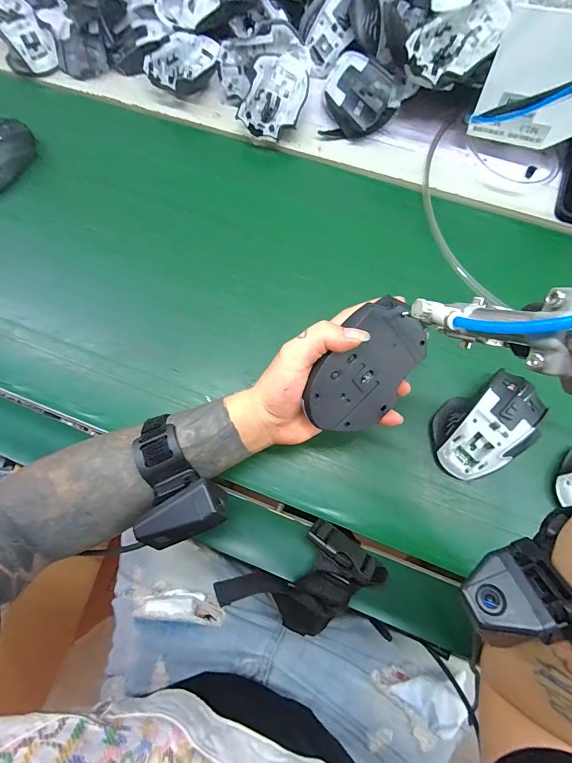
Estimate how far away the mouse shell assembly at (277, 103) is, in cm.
46.7
